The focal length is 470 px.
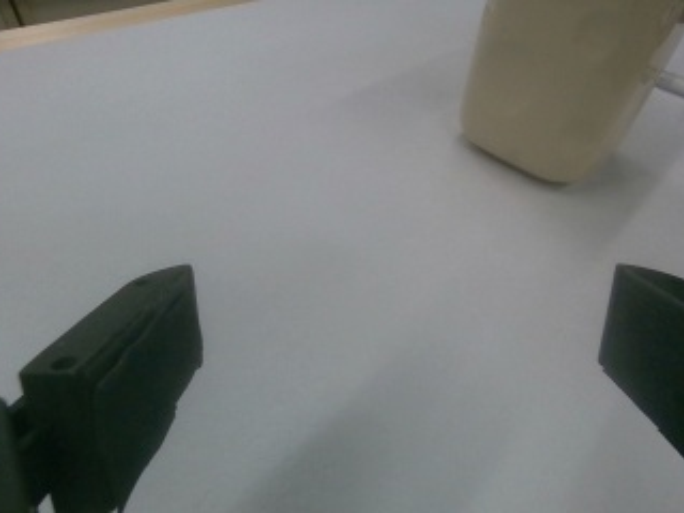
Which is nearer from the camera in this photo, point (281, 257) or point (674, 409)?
point (674, 409)

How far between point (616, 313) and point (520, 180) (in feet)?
0.587

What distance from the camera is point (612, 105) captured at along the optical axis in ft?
0.684

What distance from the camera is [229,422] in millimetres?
153

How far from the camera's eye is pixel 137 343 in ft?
0.230

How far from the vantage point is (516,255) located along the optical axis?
0.695 ft

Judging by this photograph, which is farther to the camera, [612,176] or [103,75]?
[103,75]

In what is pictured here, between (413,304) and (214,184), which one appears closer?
(413,304)

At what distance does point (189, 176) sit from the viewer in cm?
23.9

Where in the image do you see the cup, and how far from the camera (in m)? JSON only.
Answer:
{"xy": [561, 86], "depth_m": 0.212}

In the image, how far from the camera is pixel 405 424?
0.154 meters

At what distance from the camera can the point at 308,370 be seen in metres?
0.167

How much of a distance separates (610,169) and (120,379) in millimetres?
281

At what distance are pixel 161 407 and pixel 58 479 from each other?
0.017 meters

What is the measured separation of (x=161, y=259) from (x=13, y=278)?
57 mm

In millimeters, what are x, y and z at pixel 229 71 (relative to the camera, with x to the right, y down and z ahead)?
(-77, -128, 322)

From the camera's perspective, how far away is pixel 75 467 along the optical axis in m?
0.061

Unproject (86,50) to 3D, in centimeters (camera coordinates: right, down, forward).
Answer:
(-18.1, -14.7, 33.2)
